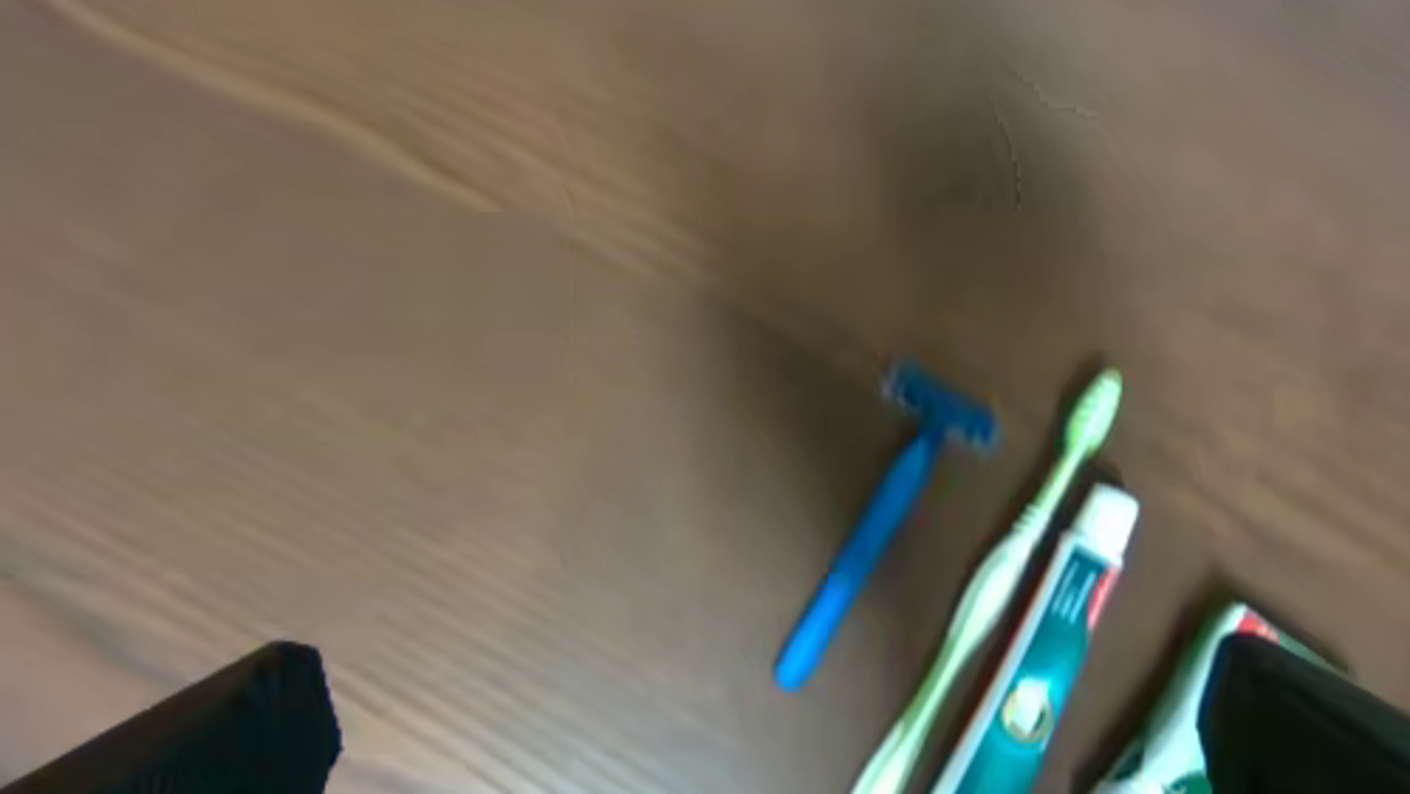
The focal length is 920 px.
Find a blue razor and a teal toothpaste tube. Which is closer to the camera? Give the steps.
Blue razor: at (953, 416), depth: about 32.5 cm
Teal toothpaste tube: at (979, 772), depth: about 28.5 cm
Comparison: 28.5 < 32.5
Closer to the camera: teal toothpaste tube
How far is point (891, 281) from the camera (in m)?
0.344
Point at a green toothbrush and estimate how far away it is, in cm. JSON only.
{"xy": [880, 786], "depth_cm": 28.8}
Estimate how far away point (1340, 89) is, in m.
0.371
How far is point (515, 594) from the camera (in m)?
0.310
